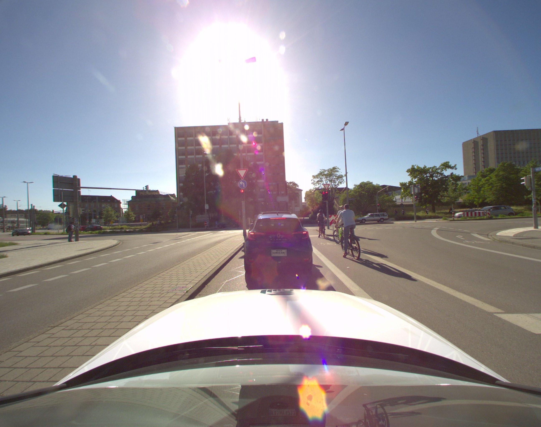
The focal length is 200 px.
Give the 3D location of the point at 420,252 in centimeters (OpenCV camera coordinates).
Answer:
(542, 147, 751)

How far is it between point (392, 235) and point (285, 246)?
34.2 feet

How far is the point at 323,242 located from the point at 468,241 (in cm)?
662

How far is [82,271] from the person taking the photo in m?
6.39

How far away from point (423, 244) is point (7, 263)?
1791 centimetres

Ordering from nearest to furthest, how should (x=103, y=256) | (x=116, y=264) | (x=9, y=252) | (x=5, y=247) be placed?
(x=116, y=264) < (x=103, y=256) < (x=9, y=252) < (x=5, y=247)

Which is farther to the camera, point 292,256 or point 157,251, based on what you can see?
point 157,251

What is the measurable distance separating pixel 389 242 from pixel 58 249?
19.7 m

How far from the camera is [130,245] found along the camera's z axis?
1287cm

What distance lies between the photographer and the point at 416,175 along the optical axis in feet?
154

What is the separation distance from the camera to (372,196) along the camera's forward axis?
40987mm

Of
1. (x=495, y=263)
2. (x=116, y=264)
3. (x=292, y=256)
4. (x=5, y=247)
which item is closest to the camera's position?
(x=292, y=256)

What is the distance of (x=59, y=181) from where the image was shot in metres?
18.4

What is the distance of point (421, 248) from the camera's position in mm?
8177

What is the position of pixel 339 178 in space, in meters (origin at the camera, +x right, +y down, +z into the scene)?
(22.24, -11.44, 69.02)

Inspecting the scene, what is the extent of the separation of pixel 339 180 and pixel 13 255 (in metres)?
69.6

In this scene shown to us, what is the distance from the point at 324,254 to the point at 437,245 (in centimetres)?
534

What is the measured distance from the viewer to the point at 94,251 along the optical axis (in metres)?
10.7

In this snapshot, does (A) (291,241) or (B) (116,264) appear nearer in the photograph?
(A) (291,241)

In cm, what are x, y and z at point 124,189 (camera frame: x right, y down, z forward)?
(-1756, -272, 2379)

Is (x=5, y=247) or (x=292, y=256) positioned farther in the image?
(x=5, y=247)

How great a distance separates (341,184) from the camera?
223 ft

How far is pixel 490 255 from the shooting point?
6.78 m
